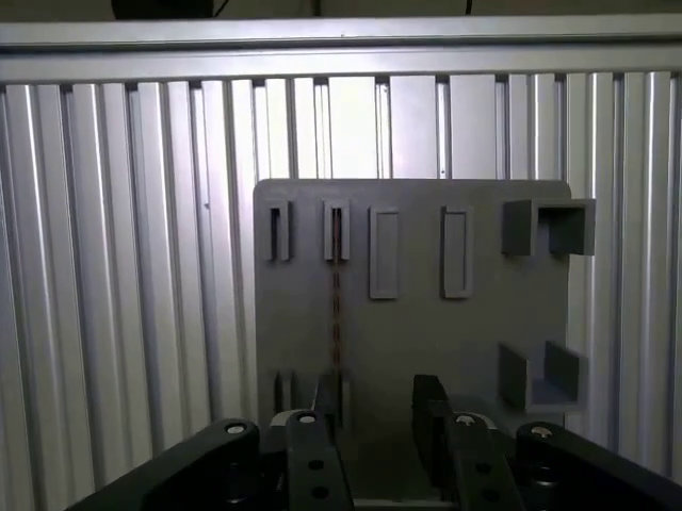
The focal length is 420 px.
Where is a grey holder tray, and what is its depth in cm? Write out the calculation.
Pixel: (455, 265)
Endpoints: (257, 339), (564, 339)
Span in pixels = 564 - 257 = 307 px
Actual span ≈ 20.3 cm
Distance = focal length · actual span / span in pixels = 420 · 20.3 / 307 = 27.8 cm
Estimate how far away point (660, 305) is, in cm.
28.9
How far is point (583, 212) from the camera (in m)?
0.239
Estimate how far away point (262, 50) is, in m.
0.266
